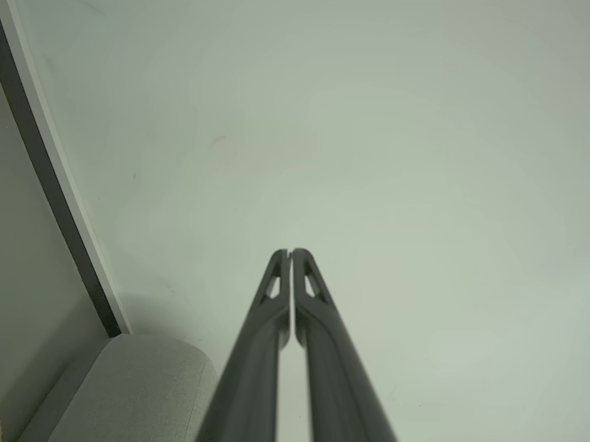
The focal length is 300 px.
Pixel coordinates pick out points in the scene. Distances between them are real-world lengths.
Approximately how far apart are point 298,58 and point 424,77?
21.3cm

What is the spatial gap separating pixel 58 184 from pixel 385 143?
0.659m

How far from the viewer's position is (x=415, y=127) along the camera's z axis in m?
0.551

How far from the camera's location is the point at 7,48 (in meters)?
0.470

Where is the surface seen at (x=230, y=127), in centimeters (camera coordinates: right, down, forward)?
(-11.9, -17.0, 55.0)

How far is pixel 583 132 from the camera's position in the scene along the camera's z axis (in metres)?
0.538

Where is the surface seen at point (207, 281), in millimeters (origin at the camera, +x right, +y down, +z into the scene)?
(-216, 149, 726)

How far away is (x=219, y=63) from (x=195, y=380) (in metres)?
0.611

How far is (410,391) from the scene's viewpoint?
0.916 metres

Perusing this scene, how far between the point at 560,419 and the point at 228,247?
1293mm

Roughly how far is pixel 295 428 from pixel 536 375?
0.803 metres

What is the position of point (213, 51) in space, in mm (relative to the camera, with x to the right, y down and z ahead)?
(-133, -277, 491)

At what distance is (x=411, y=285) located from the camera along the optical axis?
71.1 cm

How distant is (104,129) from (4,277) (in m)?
0.324

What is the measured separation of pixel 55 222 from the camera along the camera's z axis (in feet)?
2.054

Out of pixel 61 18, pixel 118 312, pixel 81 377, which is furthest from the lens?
pixel 118 312

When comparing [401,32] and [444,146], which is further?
[444,146]

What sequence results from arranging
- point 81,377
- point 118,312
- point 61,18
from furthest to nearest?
1. point 118,312
2. point 81,377
3. point 61,18

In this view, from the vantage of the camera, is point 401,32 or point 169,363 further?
point 169,363

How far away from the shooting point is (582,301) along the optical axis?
0.730 meters

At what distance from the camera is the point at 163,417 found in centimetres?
51.1

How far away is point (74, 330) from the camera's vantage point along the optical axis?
673 mm
